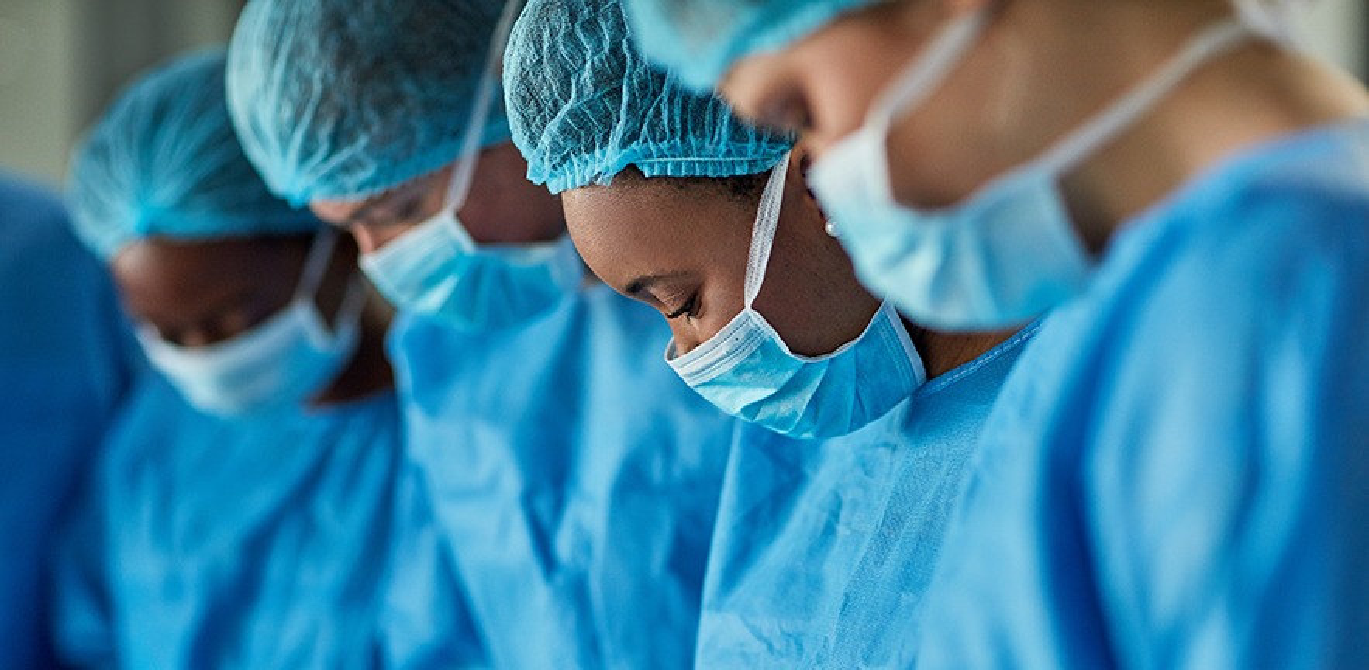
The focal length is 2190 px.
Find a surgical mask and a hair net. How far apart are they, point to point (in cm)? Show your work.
Surgical mask: at (988, 227), depth ≈ 108.3 cm
Hair net: at (171, 168), depth ≈ 198.3 cm
Gap across the image ≈ 62.3 cm
Depth gap = 198.3 - 108.3 = 90.0 cm
Distance = √(gap across the image² + depth gap²) = √(62.3² + 90.0²) = 109.5 cm
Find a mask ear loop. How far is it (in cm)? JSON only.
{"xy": [1146, 95], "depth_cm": 105.8}
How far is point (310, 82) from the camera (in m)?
1.67
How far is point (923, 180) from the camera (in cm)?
109.7
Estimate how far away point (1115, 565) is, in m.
1.08
